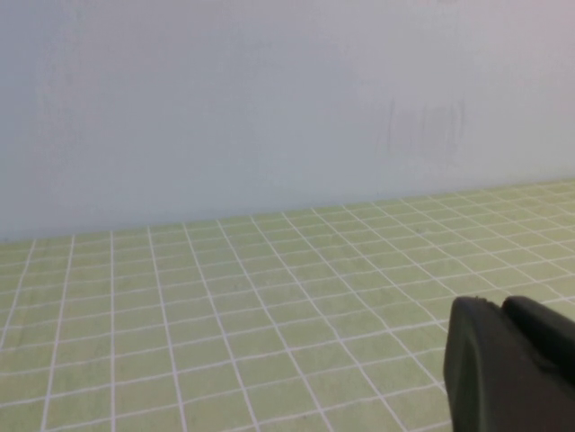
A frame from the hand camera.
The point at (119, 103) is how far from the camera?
65.7 cm or so.
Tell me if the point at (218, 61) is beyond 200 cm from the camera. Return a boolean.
False
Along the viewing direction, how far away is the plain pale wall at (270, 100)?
69.6 cm, roughly.
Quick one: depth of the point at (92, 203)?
The depth is 70.1 cm.
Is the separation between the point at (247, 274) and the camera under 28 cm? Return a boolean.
False
